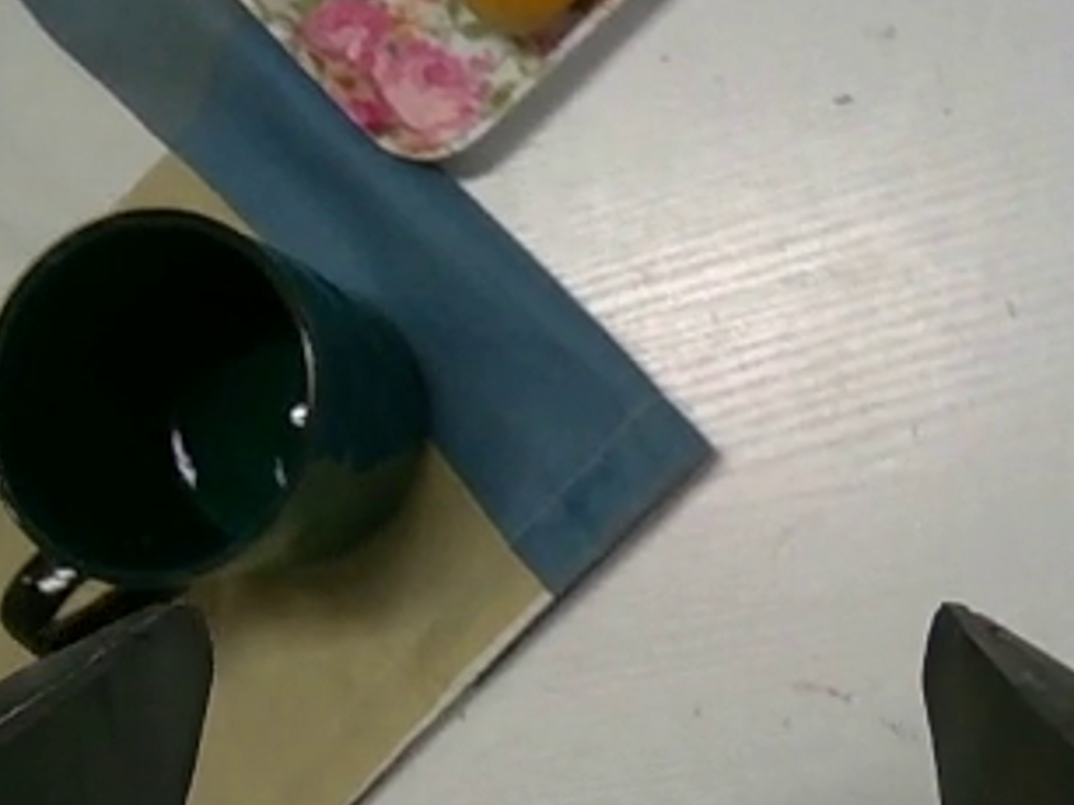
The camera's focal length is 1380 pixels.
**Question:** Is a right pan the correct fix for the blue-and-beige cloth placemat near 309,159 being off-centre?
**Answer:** no

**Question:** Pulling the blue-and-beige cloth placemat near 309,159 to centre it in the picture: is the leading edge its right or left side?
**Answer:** right

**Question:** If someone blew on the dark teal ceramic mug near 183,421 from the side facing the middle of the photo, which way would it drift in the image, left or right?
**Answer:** left

